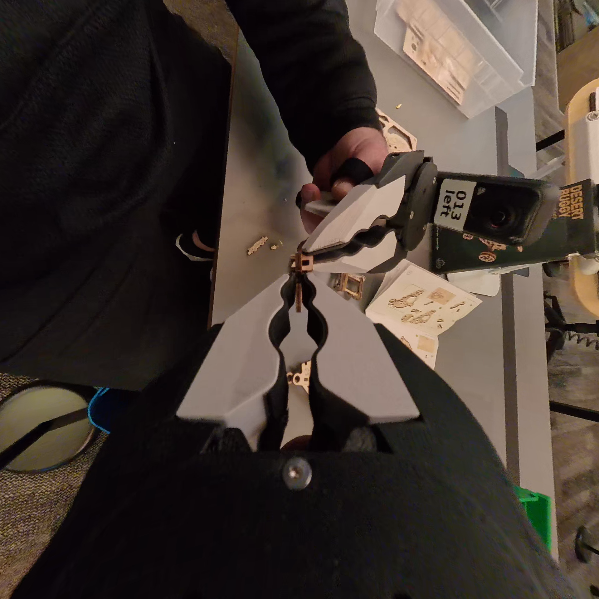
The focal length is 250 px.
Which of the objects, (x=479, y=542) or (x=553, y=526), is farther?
(x=553, y=526)

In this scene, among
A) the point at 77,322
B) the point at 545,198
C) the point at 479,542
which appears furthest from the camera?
the point at 77,322

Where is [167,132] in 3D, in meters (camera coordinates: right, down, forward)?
(-0.113, -0.142, 0.214)

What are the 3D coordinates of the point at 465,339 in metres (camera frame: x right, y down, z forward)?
(0.305, 0.074, 0.463)

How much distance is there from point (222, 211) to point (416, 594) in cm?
30.5

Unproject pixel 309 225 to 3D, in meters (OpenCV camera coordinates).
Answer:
(0.010, -0.069, 0.234)

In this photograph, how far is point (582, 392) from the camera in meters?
2.22

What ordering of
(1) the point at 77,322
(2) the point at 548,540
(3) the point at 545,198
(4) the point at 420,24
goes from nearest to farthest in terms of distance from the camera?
1. (3) the point at 545,198
2. (1) the point at 77,322
3. (2) the point at 548,540
4. (4) the point at 420,24

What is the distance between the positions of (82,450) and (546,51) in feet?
14.08

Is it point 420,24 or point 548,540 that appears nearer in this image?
point 548,540

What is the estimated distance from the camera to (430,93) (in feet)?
1.55

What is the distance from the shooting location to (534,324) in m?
0.58

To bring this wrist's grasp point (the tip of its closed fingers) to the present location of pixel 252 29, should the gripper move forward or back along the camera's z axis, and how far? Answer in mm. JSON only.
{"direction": "forward", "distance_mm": 74}

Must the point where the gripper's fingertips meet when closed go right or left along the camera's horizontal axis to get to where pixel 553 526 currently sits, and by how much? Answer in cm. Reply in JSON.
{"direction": "right", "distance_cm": 54.9}

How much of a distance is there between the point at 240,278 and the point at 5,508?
3.182 feet

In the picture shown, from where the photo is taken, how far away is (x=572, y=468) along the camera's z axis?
79.81 inches

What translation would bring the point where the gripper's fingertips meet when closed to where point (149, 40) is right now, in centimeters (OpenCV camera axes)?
(-11.4, -18.1, 3.8)

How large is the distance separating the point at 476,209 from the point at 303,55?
7.89 inches

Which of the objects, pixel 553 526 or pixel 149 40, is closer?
pixel 149 40

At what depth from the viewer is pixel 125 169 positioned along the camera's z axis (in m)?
0.19

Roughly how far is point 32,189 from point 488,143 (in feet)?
2.45

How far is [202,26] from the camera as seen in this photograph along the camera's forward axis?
38.63 inches

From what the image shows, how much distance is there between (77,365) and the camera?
0.27 meters

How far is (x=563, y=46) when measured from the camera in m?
2.44

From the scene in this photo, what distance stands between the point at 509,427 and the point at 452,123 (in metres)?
0.61

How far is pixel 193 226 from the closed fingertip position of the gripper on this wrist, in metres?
0.24

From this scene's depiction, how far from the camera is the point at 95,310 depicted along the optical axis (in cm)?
26.2
